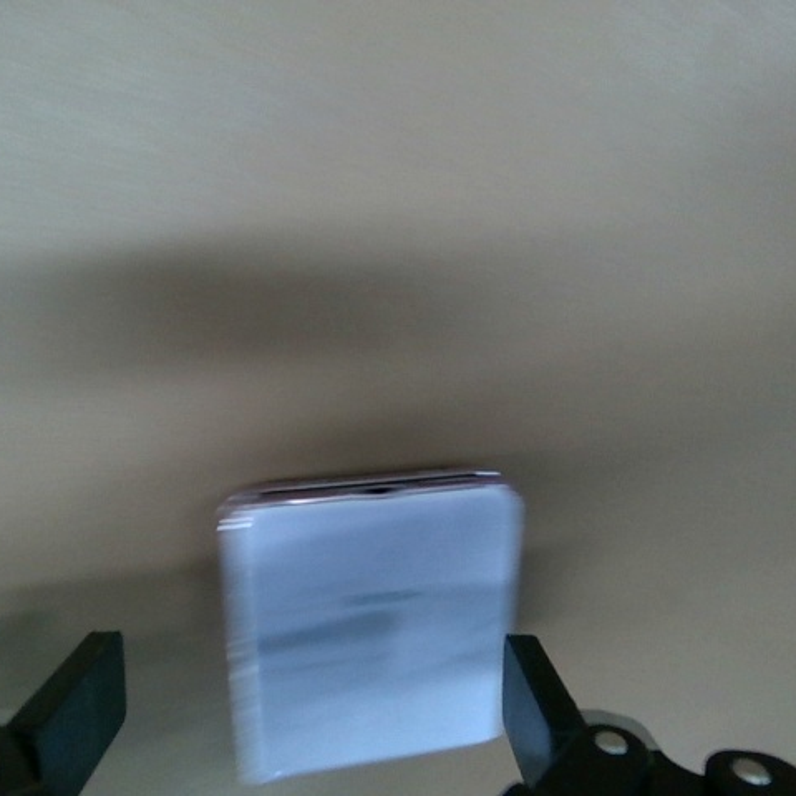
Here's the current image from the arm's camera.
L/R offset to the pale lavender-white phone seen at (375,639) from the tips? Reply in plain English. 1.6cm to the right to line up with the pale lavender-white phone seen at (375,639).
